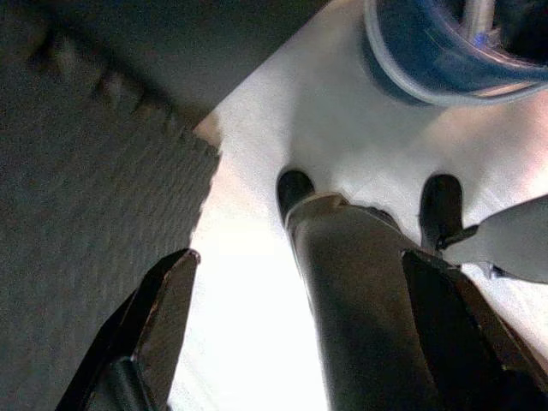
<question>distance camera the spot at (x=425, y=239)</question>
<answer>58.5 centimeters</answer>
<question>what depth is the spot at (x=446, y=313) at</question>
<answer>8.7 centimeters</answer>
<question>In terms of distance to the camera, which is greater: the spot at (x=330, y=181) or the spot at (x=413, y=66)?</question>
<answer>the spot at (x=330, y=181)</answer>
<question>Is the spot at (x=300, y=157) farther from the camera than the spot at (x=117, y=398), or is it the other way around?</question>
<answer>the spot at (x=300, y=157)</answer>
